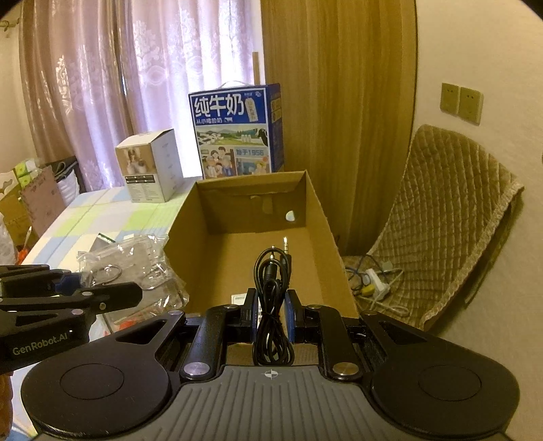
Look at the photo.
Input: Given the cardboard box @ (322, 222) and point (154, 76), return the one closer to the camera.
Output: The cardboard box @ (322, 222).
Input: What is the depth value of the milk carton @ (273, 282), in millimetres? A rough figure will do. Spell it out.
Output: Not in frame.
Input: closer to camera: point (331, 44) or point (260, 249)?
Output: Point (260, 249).
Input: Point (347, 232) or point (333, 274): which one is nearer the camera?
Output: Point (333, 274).
